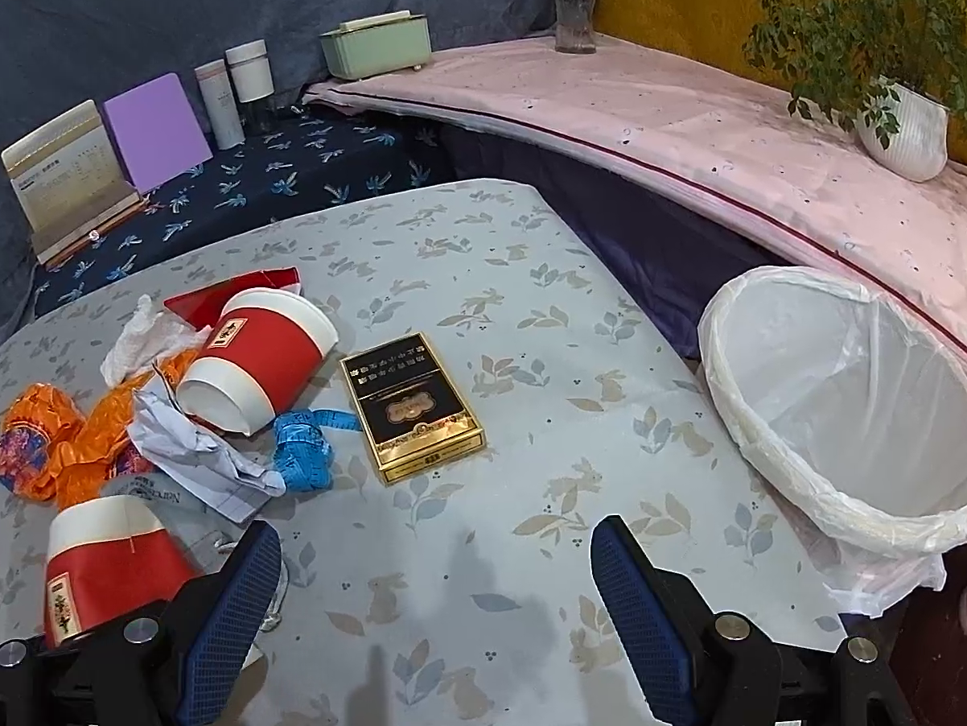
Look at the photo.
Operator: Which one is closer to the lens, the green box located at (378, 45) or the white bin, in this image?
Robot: the white bin
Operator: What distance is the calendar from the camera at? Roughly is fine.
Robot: roughly 0.66 m
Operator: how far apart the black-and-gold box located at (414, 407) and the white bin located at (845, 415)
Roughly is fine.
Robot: roughly 0.39 m
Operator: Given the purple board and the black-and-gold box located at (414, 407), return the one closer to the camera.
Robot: the black-and-gold box
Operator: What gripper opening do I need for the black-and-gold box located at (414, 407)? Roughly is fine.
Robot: roughly 0.05 m
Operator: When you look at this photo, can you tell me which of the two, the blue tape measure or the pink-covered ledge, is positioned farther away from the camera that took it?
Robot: the pink-covered ledge
